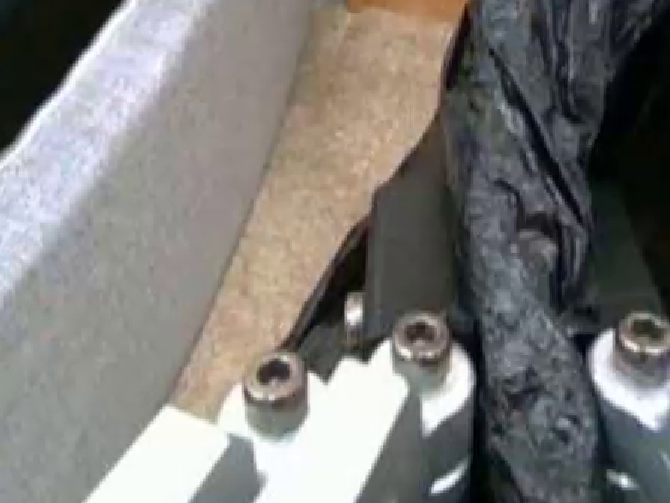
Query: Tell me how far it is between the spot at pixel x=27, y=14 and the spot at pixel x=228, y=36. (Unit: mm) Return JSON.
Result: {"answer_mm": 139}
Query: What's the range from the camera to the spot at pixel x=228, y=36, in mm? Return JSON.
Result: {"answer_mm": 518}
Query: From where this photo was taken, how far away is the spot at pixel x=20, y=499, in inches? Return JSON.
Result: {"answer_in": 16.2}
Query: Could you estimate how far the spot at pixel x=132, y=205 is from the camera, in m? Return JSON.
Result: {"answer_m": 0.439}
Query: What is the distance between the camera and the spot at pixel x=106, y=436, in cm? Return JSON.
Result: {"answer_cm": 46.7}
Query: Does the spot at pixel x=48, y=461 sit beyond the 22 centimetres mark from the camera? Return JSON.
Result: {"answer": true}
